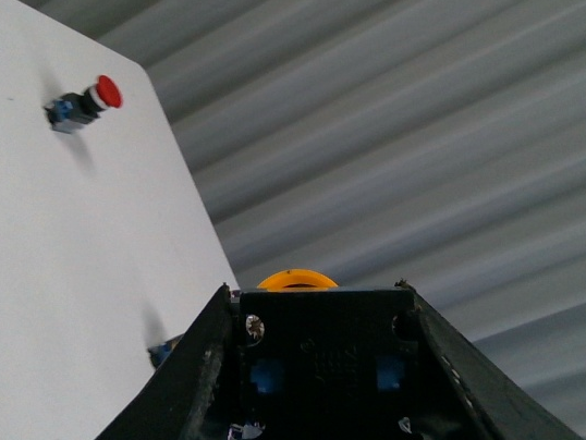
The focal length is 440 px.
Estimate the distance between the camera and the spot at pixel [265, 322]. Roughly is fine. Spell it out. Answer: eight centimetres
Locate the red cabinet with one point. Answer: red cabinet not found
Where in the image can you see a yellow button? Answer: [297, 278]
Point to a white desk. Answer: [9, 269]
